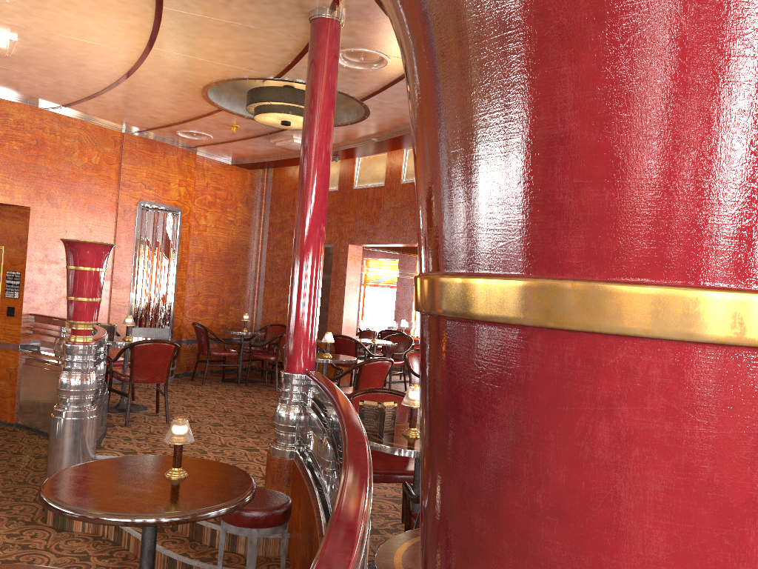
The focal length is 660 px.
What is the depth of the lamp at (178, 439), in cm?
283.0
